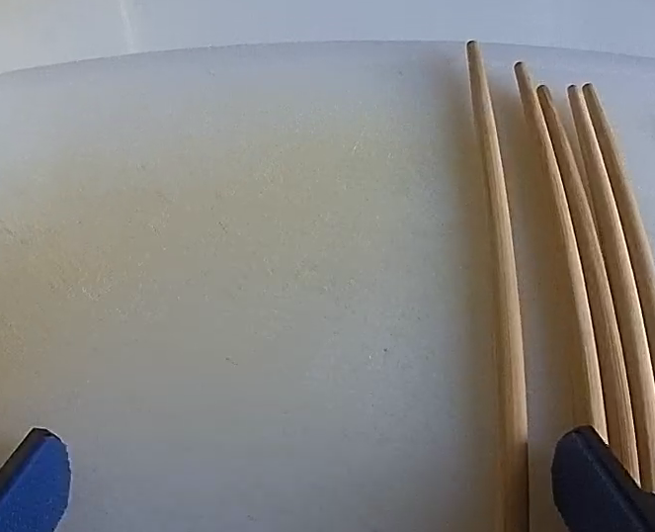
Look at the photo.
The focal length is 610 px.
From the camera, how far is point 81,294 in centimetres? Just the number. 13.8
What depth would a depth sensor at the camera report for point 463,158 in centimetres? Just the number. 16.5
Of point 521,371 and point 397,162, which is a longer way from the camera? point 397,162
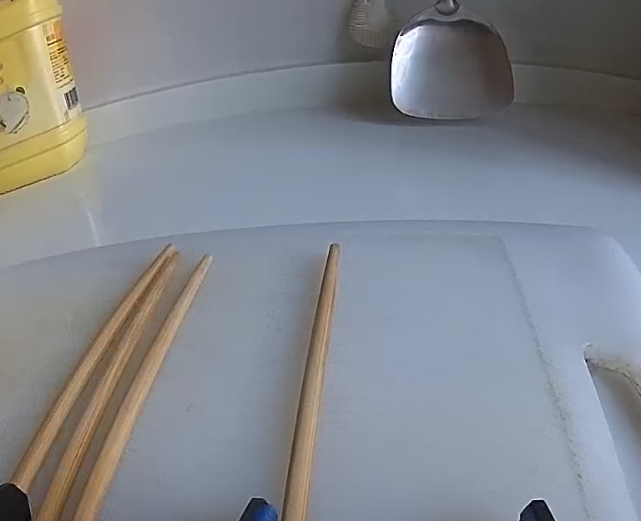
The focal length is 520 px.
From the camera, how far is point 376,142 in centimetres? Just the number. 36.4
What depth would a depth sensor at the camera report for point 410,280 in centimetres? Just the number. 20.2
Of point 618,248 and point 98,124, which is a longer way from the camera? point 98,124
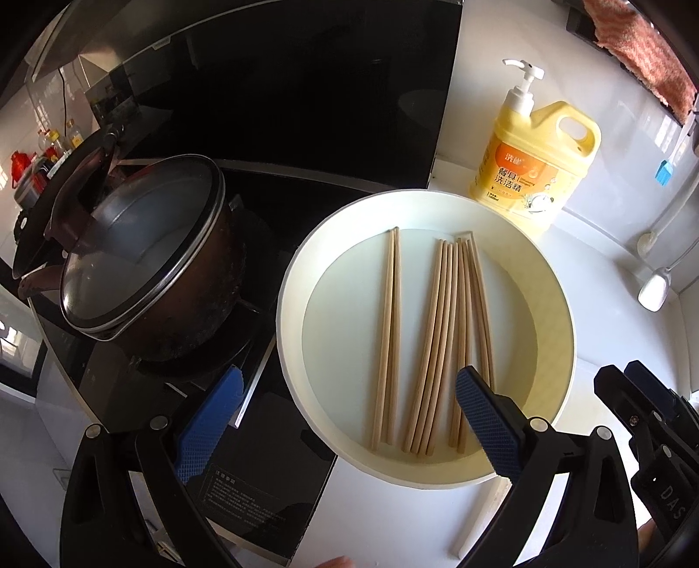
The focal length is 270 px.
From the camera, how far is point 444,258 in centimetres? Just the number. 29.3
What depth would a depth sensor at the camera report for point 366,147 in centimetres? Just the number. 32.9
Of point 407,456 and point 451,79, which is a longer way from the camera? point 451,79
